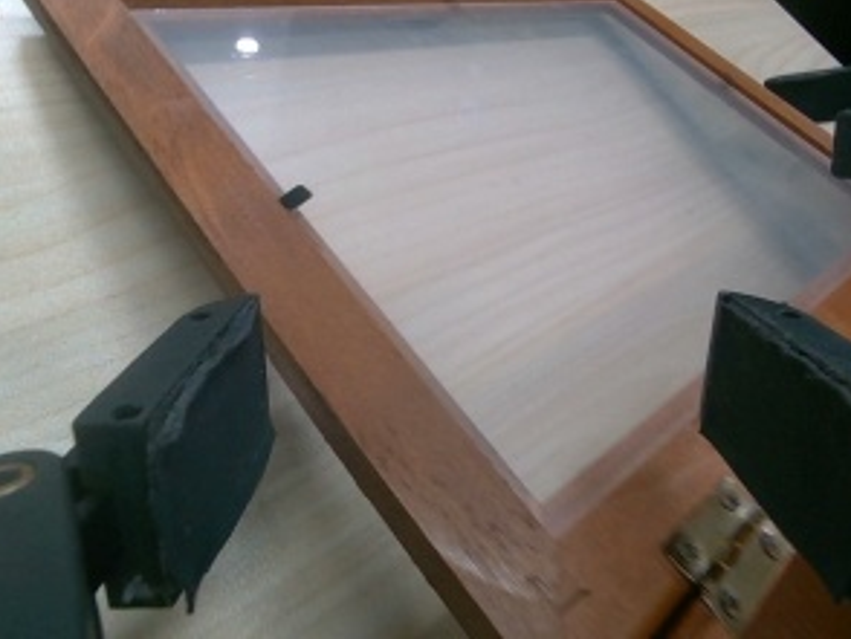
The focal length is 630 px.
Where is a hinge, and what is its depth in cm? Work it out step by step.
Position in the image: (730, 550)
Opposite edges: (695, 511), (766, 595)
Apparent span = sqrt((766 - 695)^2 + (595 - 511)^2) = 110 px
Real span ≈ 1.8 cm
Depth = focal length * real span / apparent span = 630 * 1.8 / 110 = 10.3 cm
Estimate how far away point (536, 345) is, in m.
0.168
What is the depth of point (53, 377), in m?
0.120
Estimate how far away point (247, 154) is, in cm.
12.6
